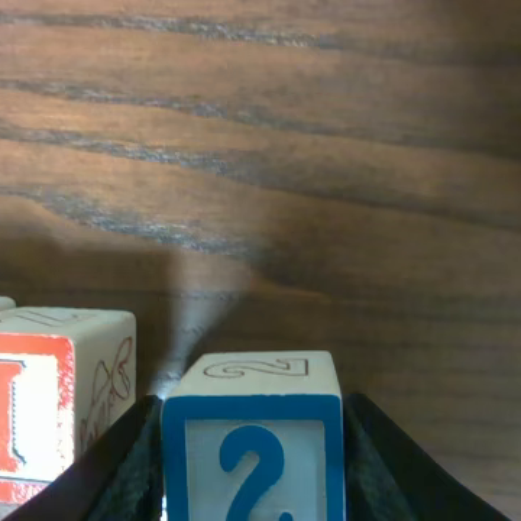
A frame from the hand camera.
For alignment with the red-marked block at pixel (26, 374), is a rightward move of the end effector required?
No
